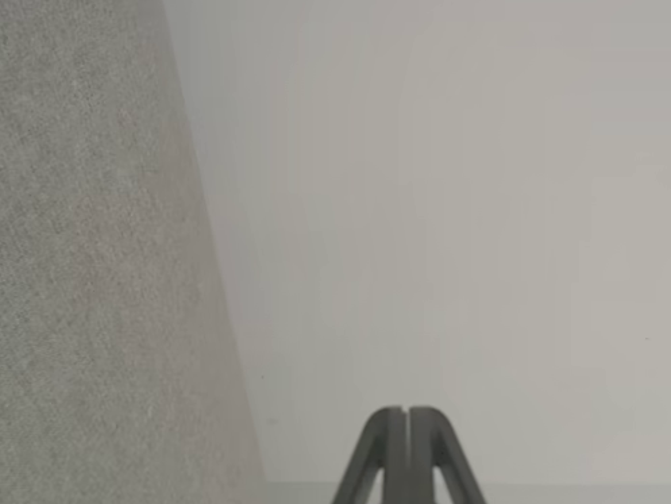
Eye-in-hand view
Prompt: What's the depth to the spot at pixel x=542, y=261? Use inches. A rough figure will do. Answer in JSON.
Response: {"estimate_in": 24}

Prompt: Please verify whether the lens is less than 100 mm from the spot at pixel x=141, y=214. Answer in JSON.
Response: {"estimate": false}

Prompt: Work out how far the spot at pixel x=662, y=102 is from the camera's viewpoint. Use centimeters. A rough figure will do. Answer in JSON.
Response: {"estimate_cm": 52}

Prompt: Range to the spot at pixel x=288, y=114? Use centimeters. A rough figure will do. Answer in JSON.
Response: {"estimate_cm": 60}

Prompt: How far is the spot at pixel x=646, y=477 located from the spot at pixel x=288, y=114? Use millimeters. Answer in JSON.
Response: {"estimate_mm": 565}

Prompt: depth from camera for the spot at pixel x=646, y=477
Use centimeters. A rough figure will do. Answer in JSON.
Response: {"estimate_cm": 72}

